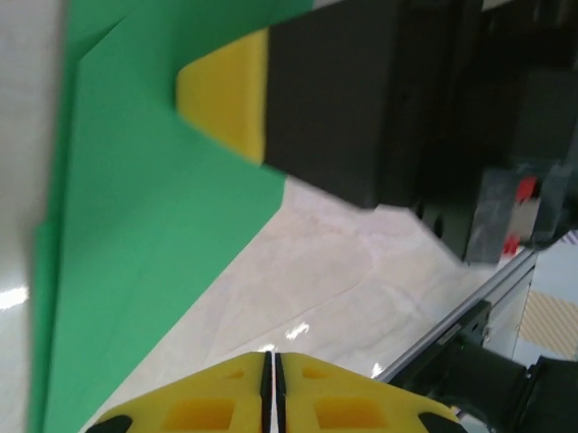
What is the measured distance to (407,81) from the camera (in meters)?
0.107

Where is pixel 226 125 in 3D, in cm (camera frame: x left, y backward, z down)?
(1.8, -11.1, -2.5)

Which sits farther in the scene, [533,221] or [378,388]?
[533,221]

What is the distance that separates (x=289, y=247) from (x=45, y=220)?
0.108 meters

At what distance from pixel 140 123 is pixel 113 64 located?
0.018 meters

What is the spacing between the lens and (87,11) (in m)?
0.104

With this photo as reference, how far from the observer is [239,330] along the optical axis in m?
0.180

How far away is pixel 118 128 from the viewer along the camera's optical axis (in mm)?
118

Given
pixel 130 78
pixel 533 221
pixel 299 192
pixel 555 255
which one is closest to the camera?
pixel 533 221

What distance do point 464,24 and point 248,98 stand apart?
0.186 ft

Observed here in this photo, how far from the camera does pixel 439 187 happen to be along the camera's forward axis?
0.111 meters

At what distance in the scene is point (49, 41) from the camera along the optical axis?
0.100 metres

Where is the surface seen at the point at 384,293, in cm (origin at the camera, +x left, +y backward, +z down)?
(-6.5, -27.5, 5.2)

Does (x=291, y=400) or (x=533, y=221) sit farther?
(x=533, y=221)

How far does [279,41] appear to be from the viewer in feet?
0.330

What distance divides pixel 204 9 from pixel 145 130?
1.73 inches

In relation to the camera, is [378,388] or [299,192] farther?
[299,192]

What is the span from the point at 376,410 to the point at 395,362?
27.8 cm

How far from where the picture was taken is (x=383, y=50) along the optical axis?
0.099m

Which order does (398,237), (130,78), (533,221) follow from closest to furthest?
(533,221) < (130,78) < (398,237)

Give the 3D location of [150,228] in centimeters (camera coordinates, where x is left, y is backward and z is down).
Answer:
(4.7, -13.4, 0.4)

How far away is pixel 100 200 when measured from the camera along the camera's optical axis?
0.390ft

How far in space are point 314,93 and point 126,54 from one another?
5.7cm
